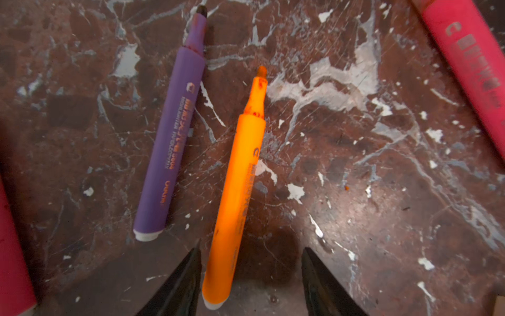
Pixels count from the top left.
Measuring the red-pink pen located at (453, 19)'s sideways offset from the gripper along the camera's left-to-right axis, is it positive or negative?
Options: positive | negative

positive

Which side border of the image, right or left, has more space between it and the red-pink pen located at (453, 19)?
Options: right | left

left

